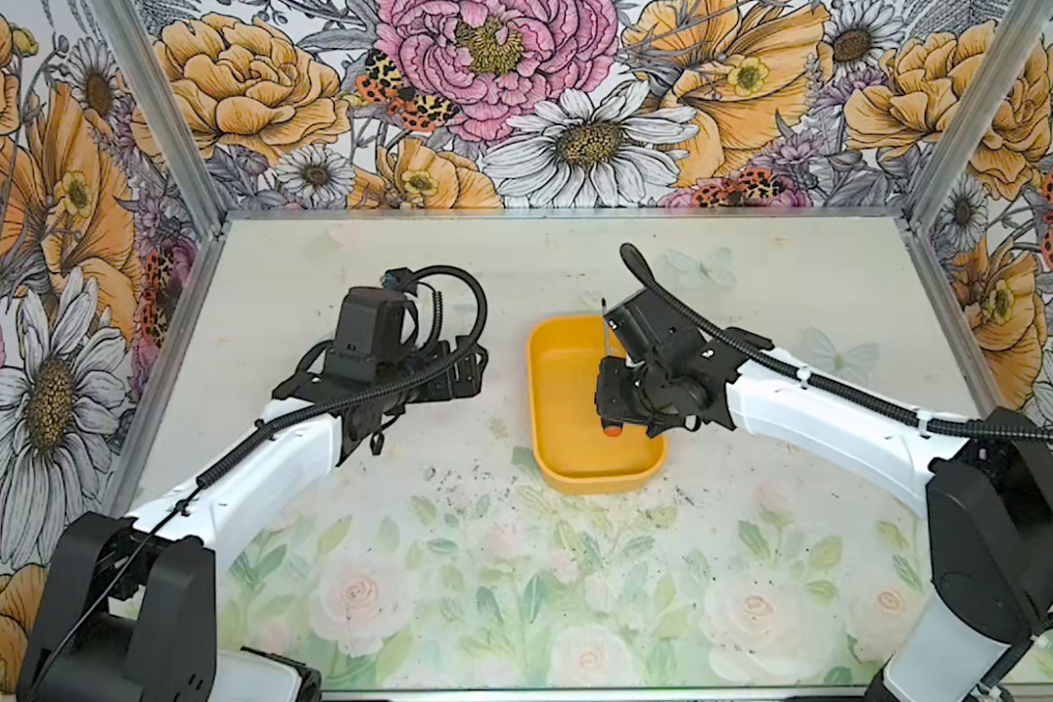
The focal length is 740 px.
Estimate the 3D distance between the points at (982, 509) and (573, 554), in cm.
51.6
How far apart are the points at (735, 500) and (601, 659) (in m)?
0.254
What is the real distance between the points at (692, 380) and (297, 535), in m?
0.538
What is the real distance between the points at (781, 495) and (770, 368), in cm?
39.9
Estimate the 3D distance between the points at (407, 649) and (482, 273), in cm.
54.0
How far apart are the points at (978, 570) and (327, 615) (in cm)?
66.1
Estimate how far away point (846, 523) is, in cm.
90.7
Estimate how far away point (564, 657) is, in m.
0.812
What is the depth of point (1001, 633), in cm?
48.1
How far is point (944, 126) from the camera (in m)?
1.153
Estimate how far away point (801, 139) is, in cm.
117.0
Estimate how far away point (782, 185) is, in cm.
124.9
